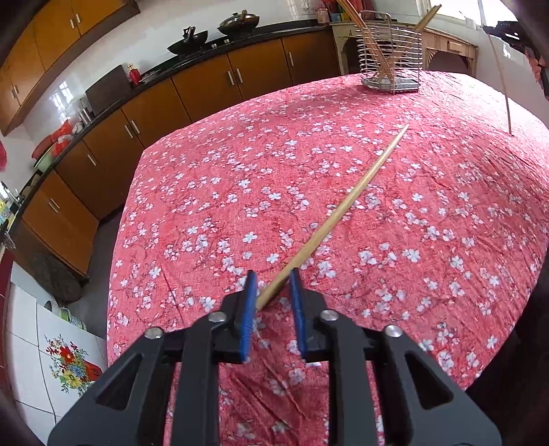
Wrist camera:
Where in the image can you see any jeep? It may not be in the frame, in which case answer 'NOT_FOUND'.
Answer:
NOT_FOUND
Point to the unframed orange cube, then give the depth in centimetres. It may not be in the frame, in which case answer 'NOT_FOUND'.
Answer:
NOT_FOUND
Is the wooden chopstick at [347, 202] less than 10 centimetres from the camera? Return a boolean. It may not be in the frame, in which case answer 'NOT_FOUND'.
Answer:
false
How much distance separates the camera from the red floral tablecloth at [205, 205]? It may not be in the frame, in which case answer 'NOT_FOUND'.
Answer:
19.7 centimetres
